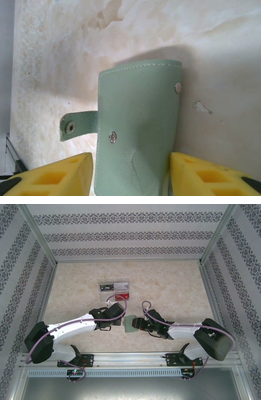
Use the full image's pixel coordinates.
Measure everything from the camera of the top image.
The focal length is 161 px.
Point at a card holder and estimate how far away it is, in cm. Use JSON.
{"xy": [138, 122], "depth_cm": 9.9}
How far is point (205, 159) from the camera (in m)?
0.094
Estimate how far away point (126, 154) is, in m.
0.105
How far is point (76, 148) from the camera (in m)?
0.205
